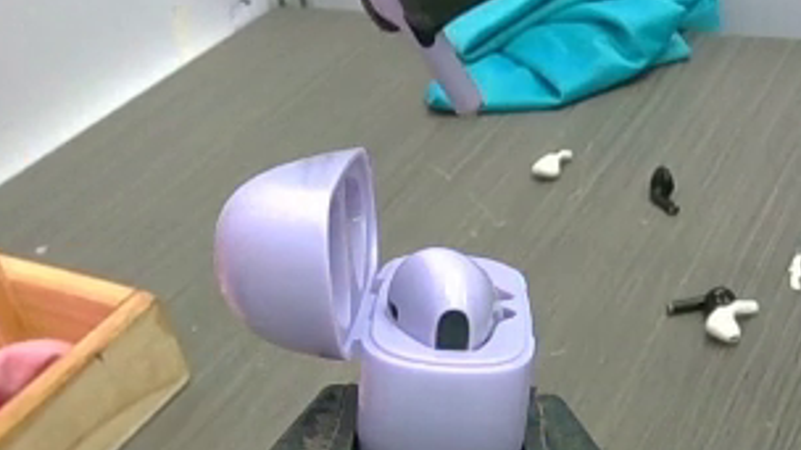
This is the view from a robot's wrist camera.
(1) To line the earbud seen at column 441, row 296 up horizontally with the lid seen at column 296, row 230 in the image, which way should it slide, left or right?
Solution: Left.
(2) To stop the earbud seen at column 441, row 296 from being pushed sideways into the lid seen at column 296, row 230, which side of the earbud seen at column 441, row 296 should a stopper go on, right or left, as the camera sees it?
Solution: Left.
